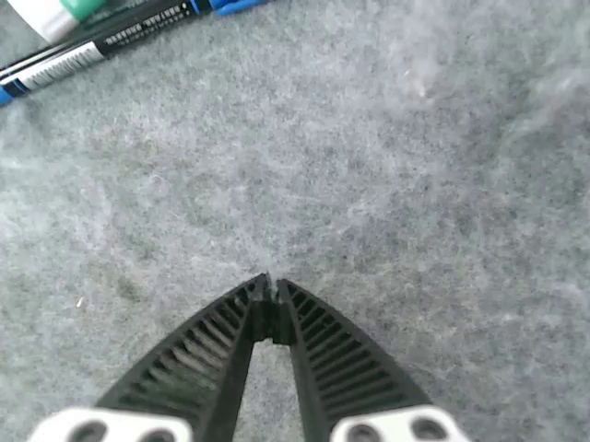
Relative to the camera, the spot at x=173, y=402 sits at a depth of 8.3 cm.
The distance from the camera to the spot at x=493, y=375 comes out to 13.5 cm.
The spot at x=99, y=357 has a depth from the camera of 14.1 cm.
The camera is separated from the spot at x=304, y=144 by 14.6 cm.
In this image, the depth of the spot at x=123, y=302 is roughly 14.3 cm.
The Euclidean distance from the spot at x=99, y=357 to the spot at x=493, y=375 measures 13.1 cm.
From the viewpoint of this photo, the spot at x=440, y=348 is 13.6 cm away.
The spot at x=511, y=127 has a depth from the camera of 14.3 cm.
